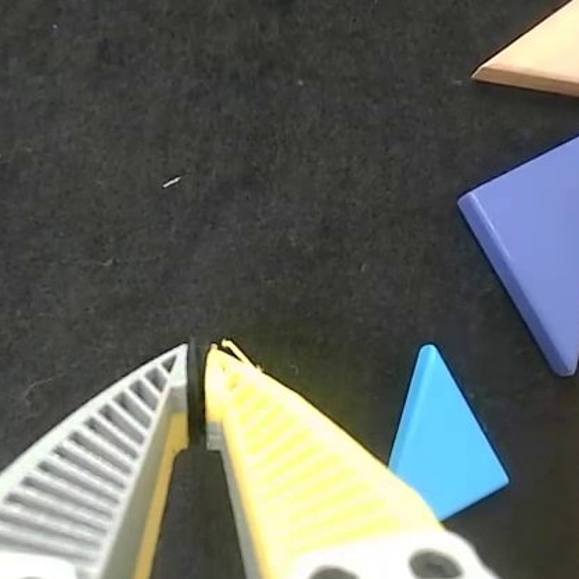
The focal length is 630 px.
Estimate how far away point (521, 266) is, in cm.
14.7
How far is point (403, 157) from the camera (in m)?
0.16
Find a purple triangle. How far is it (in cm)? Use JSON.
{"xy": [557, 229], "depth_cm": 14.8}
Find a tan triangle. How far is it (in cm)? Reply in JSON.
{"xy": [571, 49], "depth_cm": 15.6}
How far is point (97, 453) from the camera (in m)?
0.10
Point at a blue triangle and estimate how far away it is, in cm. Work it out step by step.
Position in the image: (442, 435)
Endpoints: (389, 458), (472, 411)
Apparent size = √((472 - 389)² + (458 - 411)²) = 95 px
Actual size ≈ 2.1 cm
Distance from the camera = focal length × actual size / apparent size = 630 × 2.1 / 95 = 13.9 cm
